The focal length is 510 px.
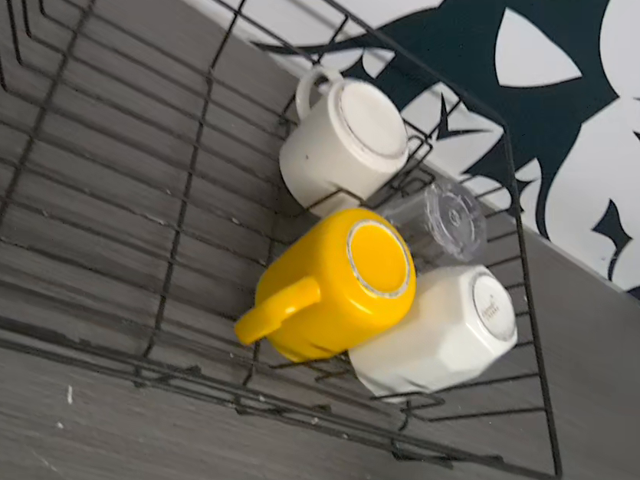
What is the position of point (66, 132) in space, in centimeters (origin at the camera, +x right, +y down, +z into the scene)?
(-18.8, -7.4, 37.3)

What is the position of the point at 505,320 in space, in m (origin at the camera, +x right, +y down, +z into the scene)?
(0.127, 0.053, 0.361)

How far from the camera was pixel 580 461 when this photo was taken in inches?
23.01

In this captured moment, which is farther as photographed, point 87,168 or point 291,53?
point 291,53

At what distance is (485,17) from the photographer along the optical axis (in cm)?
55.4

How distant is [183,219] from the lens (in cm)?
39.5

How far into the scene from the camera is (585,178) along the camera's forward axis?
710 mm

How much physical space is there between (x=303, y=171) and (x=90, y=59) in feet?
0.639

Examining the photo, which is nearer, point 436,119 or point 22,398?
point 22,398

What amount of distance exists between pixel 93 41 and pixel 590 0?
0.469 metres

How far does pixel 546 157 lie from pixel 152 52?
498 mm

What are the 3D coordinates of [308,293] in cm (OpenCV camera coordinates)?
(-0.7, 3.0, 30.6)

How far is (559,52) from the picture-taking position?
57.8 centimetres

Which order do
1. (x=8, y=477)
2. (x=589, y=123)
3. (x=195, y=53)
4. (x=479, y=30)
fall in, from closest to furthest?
1. (x=8, y=477)
2. (x=195, y=53)
3. (x=479, y=30)
4. (x=589, y=123)

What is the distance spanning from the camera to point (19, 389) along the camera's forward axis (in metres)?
0.284

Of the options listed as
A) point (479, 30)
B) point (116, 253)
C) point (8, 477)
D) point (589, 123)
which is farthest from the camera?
point (589, 123)

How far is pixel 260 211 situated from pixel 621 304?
0.628 metres

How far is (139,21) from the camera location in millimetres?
472

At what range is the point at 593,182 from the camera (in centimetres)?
71.2

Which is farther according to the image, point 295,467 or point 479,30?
point 479,30

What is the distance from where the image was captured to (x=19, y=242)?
31.7 centimetres

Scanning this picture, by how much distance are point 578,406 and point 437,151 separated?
0.340 m

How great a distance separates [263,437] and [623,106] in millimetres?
543
